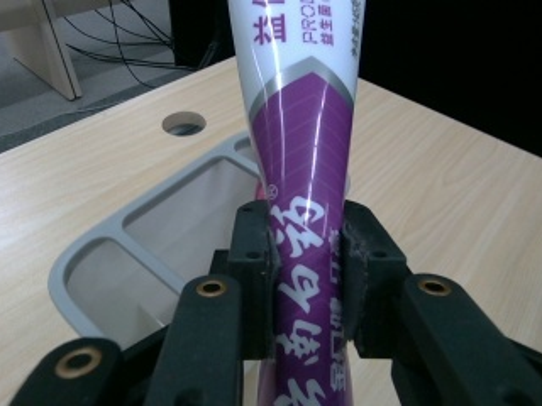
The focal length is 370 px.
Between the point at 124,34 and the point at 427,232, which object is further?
the point at 124,34

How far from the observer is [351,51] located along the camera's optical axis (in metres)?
0.092

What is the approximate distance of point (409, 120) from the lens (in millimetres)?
461

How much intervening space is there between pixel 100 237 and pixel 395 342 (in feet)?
0.442

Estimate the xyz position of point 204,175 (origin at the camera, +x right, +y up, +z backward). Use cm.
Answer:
(-3.7, 1.6, -20.6)

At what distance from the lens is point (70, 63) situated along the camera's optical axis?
1452 mm

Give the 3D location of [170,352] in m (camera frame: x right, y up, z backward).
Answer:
(-0.015, -0.022, -0.054)

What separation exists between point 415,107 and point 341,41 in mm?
439

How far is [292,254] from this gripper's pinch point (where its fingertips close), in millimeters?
28

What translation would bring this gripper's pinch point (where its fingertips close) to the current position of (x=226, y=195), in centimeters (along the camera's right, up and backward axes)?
(-3.6, 1.2, -10.6)

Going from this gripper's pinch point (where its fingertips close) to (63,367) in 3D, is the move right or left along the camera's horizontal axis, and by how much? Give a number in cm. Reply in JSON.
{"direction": "left", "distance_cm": 4.1}

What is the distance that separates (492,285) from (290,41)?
29.8 centimetres

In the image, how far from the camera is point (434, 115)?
1.554 ft

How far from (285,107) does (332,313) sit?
50mm

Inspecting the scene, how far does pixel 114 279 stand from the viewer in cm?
16.7

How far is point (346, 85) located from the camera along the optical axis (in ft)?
0.299

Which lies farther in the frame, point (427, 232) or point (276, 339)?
point (427, 232)

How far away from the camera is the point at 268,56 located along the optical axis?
0.089 metres

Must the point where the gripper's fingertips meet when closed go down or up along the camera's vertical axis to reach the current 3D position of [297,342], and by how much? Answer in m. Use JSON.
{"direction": "down", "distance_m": 0.024}

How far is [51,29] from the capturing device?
1345 mm

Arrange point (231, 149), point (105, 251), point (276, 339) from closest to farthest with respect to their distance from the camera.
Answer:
point (276, 339), point (105, 251), point (231, 149)

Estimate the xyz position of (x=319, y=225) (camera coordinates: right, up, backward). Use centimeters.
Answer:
(1.1, -0.5, -8.7)

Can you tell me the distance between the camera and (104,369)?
5.4cm

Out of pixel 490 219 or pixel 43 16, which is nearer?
pixel 490 219

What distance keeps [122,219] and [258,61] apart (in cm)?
11.3

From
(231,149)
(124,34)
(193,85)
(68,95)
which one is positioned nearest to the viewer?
(231,149)

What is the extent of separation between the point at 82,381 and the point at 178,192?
0.150m
